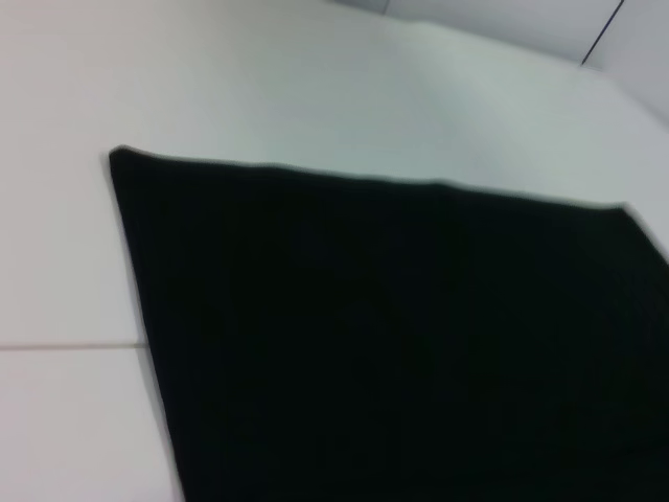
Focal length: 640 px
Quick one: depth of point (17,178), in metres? 0.365m.
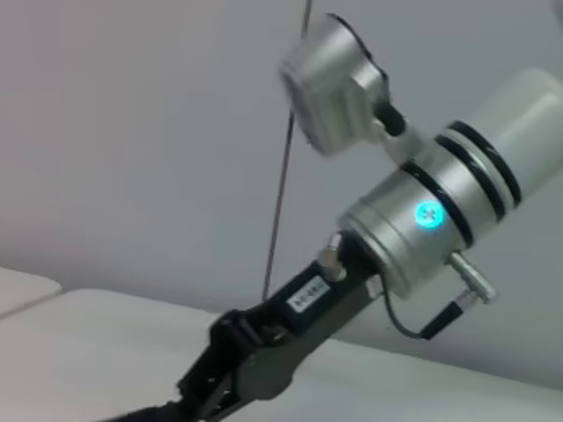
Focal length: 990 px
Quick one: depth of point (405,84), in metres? 0.820m.
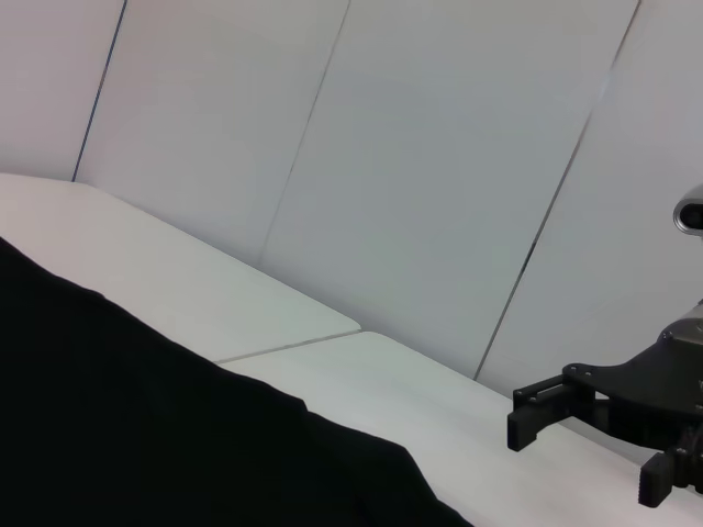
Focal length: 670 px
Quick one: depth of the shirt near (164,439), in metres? 0.448m.
